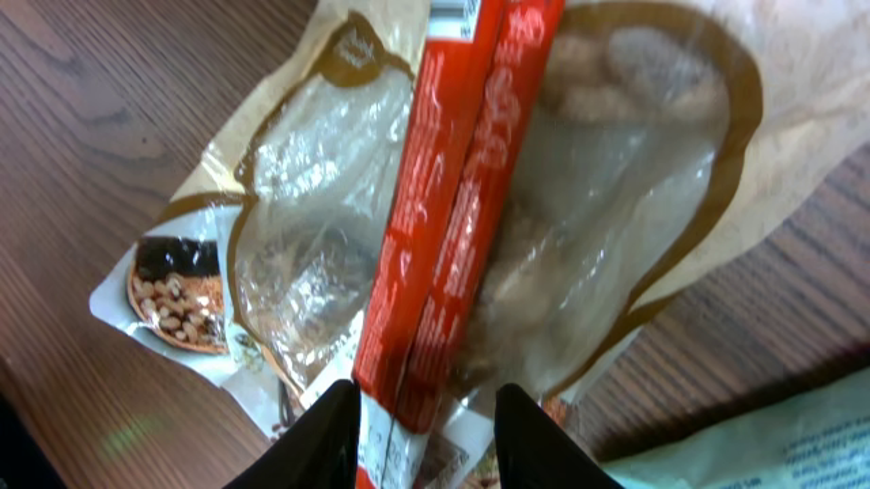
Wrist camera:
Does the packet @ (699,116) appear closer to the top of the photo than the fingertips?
Yes.
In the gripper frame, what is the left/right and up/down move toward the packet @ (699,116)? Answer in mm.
Right by 56mm, then up by 57mm.
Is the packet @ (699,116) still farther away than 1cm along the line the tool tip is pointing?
Yes.
